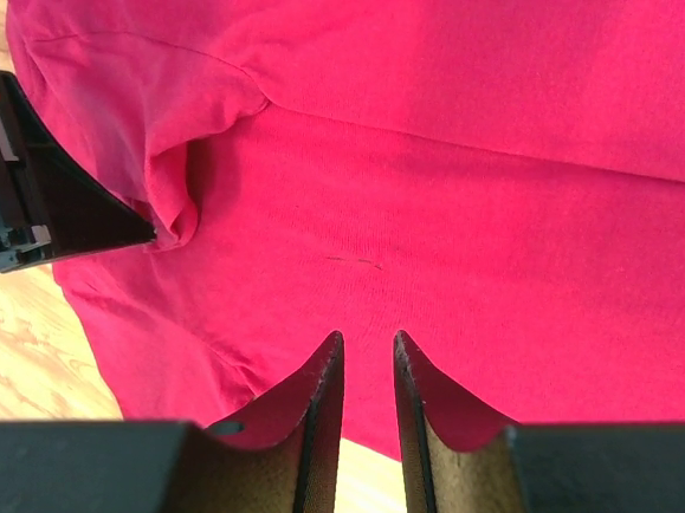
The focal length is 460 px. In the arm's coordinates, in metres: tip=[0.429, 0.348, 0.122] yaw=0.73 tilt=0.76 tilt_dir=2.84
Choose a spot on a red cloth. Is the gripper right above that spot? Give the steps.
Red cloth: at (512, 182)
Going straight down, the gripper lands at: (456, 281)
Offset right in the picture ≈ 0.026 m
Offset up in the picture ≈ 0.050 m
Picture right, in the arm's axes = (cos(yaw), sin(yaw)) = (cos(0.73), sin(0.73)) = (0.745, 0.667)
Picture up, in the arm's axes = (-sin(yaw), cos(yaw)) = (-0.667, 0.745)
Move = offset right · picture right + offset up · picture up = 0.026 · (0.745, 0.667) + 0.050 · (-0.667, 0.745) = (-0.014, 0.055) m
Goal = tip + move = (0.429, 0.348) + (-0.014, 0.055) = (0.415, 0.403) m
Length of the move = √((-0.014)² + 0.055²) = 0.057 m
Lined up (within 0.02 m)? 0.057 ≥ 0.02, so no
